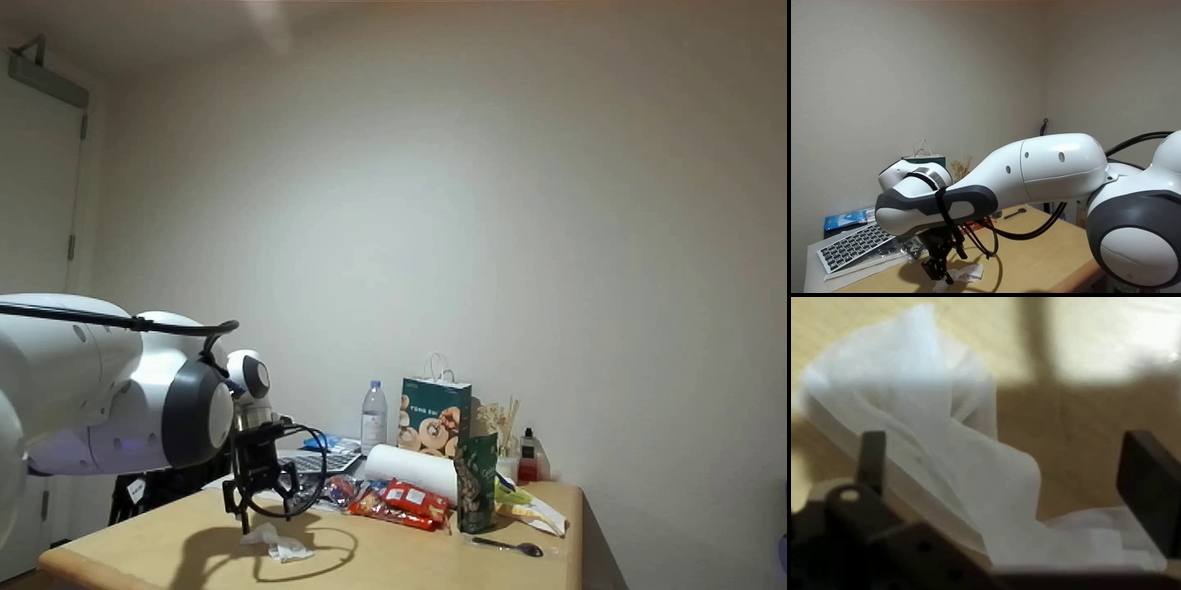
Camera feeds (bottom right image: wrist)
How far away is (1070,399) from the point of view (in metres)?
0.206

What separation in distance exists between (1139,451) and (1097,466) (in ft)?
0.149

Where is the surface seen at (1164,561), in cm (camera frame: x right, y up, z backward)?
(6.4, -4.3, -20.5)

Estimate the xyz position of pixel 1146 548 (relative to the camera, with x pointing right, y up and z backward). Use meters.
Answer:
(0.058, -0.038, -0.205)

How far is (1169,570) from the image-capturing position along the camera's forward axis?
0.674 feet

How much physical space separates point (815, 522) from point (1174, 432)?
0.461 feet

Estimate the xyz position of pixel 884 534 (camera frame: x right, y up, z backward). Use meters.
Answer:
(-0.020, -0.017, -0.099)

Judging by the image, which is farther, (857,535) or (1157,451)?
(1157,451)

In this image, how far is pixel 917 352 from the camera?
0.205 m

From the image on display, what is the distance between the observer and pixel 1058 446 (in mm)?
208

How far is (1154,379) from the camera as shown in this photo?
202 mm

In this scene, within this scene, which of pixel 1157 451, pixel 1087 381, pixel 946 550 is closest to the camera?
pixel 946 550

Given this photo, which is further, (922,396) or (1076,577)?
(922,396)

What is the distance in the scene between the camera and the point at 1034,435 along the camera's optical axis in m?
0.209

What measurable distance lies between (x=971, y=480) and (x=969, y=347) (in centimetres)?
5.3

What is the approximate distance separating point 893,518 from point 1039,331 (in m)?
0.118

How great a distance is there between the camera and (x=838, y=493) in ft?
0.389

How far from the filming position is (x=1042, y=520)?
8.28 inches

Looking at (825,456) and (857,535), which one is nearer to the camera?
(857,535)

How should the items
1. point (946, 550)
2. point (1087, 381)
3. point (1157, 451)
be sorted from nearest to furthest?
point (946, 550), point (1157, 451), point (1087, 381)

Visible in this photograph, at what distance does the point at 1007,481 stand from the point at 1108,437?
4.2 cm

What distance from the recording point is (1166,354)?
0.200 metres

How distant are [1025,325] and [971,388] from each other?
0.032 metres
